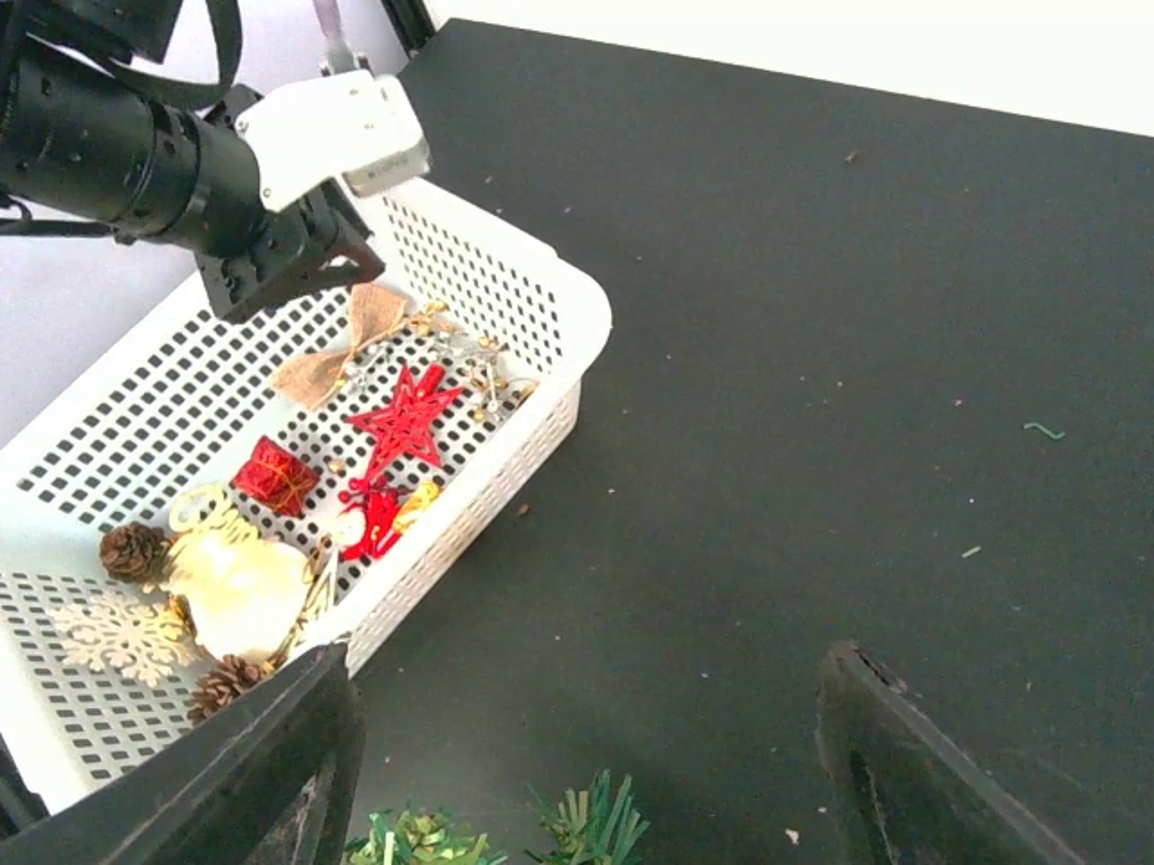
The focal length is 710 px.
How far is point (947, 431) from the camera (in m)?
0.386
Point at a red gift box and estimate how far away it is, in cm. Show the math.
Position in the image: (274, 476)
Endpoints: (249, 461), (305, 497)
Span in the image = sqrt((305 - 249)**2 + (497 - 461)**2) = 67 px
Actual span ~ 4.1 cm
Distance from the camera = focal length * actual span / span in the image = 710 * 4.1 / 67 = 43.4 cm
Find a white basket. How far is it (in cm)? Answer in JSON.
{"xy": [174, 406], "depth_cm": 45.7}
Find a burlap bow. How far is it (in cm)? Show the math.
Position in the image: (307, 379)
Endpoints: (292, 398), (391, 292)
Span in the image = sqrt((391 - 292)**2 + (398 - 292)**2) = 145 px
Actual span ~ 10.3 cm
Distance from the camera = focal length * actual span / span in the image = 710 * 10.3 / 145 = 50.4 cm
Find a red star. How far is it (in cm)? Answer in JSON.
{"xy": [399, 424], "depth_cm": 46.8}
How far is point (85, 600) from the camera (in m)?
0.413
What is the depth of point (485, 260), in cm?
41.0
